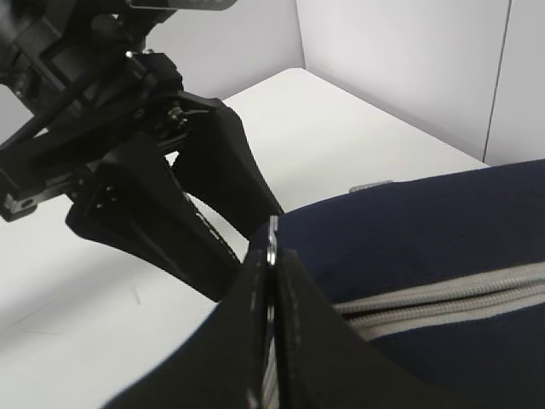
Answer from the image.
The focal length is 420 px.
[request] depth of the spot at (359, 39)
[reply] 65.9 centimeters
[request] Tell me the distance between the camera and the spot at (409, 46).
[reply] 57.8 centimeters
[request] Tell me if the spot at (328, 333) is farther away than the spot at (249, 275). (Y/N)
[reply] N
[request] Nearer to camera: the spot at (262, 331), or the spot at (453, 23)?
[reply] the spot at (262, 331)
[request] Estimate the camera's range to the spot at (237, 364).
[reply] 6.6 centimeters
